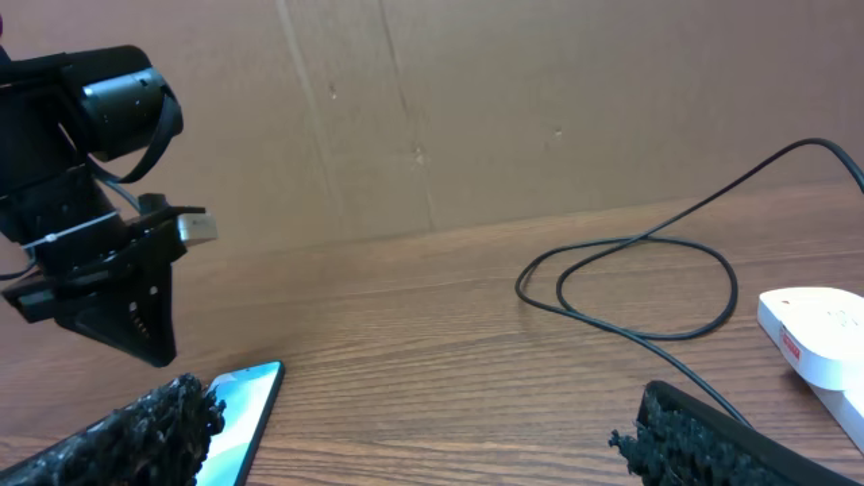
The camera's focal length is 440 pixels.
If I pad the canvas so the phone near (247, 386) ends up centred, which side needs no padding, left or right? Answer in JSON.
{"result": "right"}
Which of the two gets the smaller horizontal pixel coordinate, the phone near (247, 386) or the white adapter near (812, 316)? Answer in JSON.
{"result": "the phone"}
